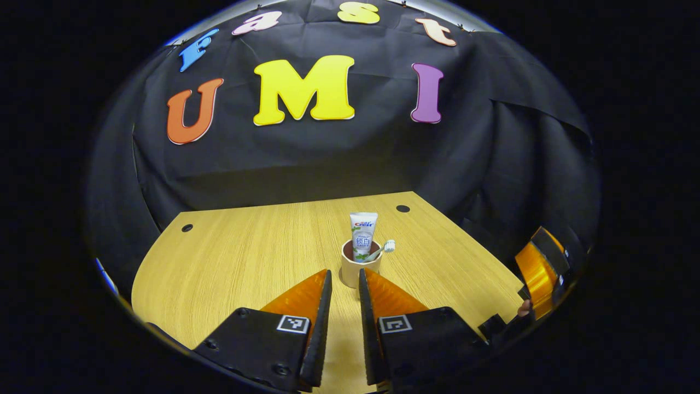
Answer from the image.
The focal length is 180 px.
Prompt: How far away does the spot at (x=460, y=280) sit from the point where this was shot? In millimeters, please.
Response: 311 millimeters

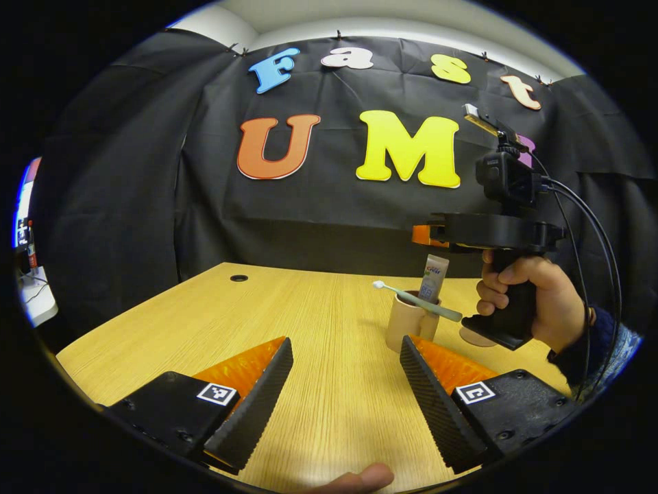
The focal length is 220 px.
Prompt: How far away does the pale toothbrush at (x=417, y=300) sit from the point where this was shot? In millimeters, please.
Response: 278 millimeters

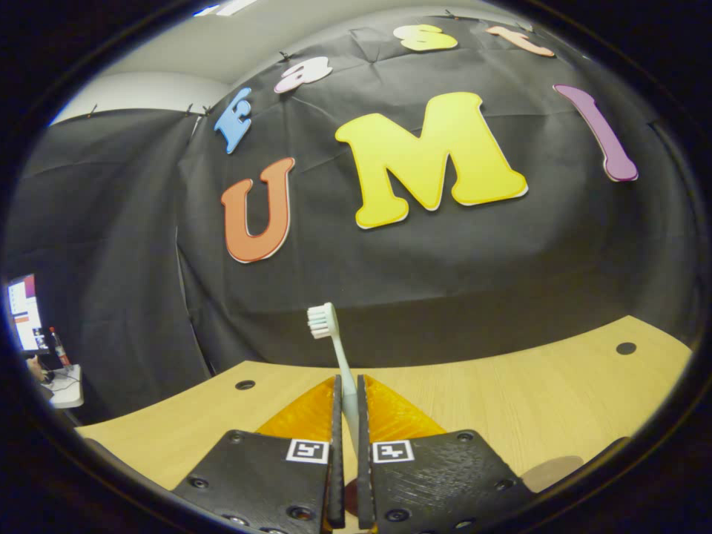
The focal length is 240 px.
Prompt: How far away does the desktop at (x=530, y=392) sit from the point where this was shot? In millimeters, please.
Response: 242 millimeters

